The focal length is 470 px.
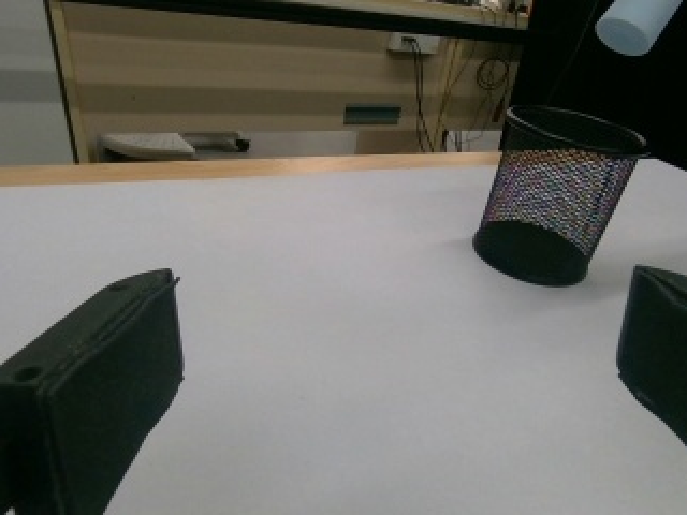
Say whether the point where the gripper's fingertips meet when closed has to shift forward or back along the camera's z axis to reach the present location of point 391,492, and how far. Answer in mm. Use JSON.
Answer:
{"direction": "forward", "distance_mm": 57}

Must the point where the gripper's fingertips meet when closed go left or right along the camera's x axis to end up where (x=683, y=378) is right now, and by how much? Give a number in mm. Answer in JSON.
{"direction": "right", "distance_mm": 45}

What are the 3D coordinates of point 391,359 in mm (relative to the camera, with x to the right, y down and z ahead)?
(24, 51, 231)

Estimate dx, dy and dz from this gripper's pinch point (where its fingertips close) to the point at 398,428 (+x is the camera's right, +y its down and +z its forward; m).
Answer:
(0.012, 0.065, 0.083)

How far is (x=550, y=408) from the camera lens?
21.5 cm

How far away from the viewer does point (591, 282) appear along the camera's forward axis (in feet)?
1.049

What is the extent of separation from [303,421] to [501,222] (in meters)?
0.194

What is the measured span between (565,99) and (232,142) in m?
1.403

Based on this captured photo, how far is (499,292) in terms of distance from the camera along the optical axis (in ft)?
0.968

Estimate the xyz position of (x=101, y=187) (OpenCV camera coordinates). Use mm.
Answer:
(-183, -53, 354)

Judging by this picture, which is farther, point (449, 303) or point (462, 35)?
point (462, 35)

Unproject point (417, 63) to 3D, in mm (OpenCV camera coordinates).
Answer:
(242, -636, 1517)

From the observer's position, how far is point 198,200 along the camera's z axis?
35.3 centimetres

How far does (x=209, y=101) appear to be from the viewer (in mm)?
1375

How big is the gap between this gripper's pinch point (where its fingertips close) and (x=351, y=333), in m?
0.135

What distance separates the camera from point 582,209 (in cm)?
28.1

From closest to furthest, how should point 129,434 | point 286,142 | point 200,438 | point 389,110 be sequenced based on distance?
point 129,434 → point 200,438 → point 389,110 → point 286,142

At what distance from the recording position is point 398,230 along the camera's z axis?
1.155 feet

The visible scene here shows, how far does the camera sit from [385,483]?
0.568ft

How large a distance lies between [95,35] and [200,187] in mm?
1052

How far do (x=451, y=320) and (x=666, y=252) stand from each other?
237 mm

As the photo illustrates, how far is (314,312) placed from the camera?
10.07 inches

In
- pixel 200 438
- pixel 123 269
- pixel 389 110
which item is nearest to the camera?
pixel 200 438

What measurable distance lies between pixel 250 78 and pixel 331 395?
1.338 metres

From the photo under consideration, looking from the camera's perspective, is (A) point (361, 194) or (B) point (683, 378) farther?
(A) point (361, 194)

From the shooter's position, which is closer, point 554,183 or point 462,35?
point 554,183
